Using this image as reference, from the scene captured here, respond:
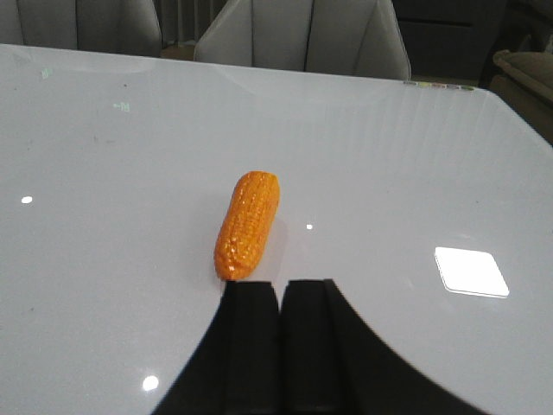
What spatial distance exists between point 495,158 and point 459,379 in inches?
15.19

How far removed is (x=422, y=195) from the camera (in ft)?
1.589

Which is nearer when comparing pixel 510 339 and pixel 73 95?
pixel 510 339

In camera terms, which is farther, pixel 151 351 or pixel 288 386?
pixel 151 351

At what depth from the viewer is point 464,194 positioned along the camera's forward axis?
0.495 meters

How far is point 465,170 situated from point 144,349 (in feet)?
1.442

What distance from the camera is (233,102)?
0.697 m

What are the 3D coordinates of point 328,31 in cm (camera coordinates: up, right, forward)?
(37.8, 12.5, 97.4)

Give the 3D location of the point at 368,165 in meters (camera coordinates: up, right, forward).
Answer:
(0.040, 0.120, 0.539)

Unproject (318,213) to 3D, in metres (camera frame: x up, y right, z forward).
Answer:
(-0.016, 0.046, 0.441)

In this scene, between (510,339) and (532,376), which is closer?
(532,376)

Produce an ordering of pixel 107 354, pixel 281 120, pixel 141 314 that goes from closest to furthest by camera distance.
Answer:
1. pixel 107 354
2. pixel 141 314
3. pixel 281 120

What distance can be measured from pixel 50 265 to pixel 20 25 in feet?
3.299

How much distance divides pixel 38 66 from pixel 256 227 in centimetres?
64.8

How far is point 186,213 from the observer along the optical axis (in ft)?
1.392

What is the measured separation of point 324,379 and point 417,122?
0.656 metres

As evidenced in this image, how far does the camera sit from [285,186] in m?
0.482

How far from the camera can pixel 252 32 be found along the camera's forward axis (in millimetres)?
987

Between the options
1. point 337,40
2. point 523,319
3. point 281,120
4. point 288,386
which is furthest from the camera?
point 337,40

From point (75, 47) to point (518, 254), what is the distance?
1.163 m

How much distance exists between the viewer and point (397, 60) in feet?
2.915

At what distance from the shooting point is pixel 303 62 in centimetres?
101.8

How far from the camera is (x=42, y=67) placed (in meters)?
0.770
